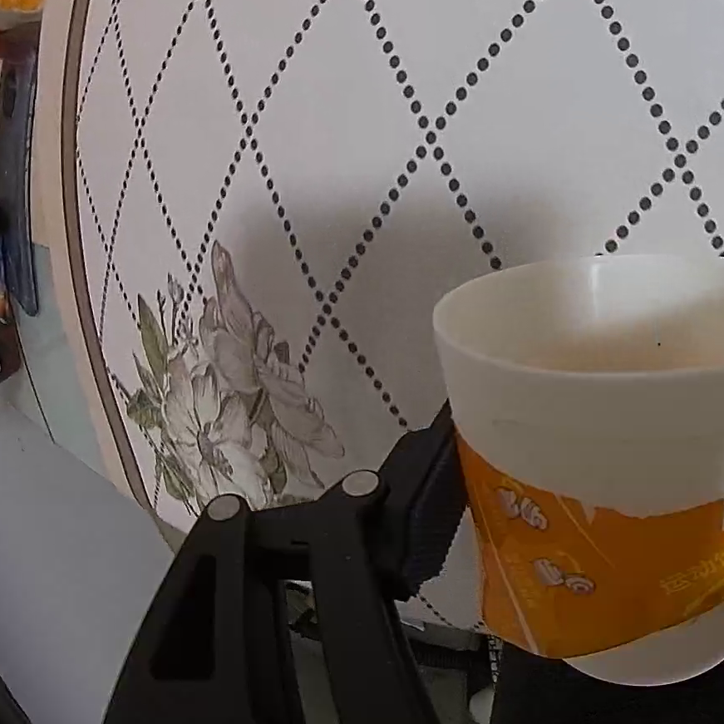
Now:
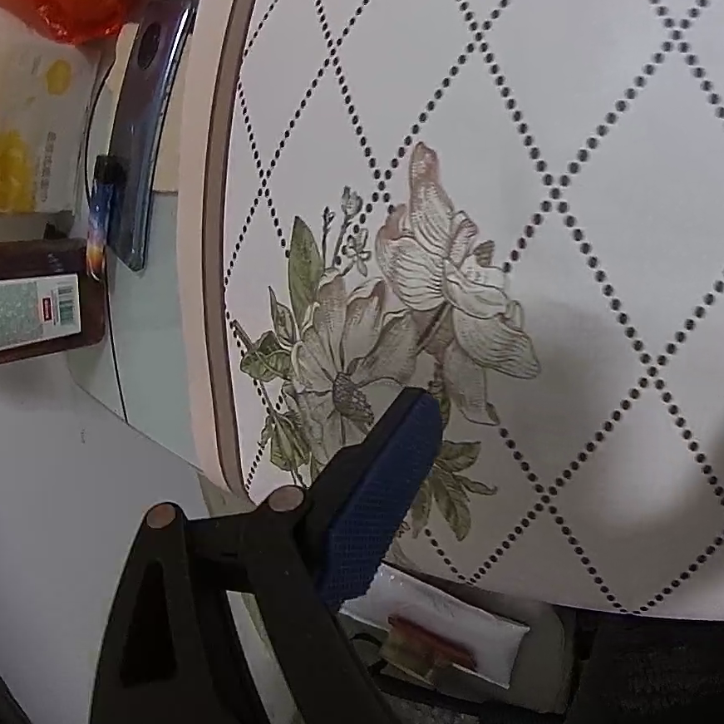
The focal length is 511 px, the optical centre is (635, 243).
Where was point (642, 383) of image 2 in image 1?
hidden
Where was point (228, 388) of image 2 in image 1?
[122, 429]
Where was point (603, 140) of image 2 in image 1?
[363, 257]
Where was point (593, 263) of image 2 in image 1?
[369, 372]
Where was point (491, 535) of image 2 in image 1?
hidden
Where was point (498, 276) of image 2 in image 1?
[296, 372]
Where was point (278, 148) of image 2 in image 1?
[113, 226]
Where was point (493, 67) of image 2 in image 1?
[262, 167]
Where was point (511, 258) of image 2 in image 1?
[303, 360]
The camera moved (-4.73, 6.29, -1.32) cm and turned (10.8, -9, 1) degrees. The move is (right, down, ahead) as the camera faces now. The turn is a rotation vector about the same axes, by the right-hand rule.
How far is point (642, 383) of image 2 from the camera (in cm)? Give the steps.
Match in image 1: hidden, so can't triangulate
Depth by eye ≈ 15.6 cm
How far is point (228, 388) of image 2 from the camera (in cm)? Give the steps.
Match in image 1: (122, 429)
Lens distortion: too large to triangulate
Depth by eye ≈ 18.2 cm
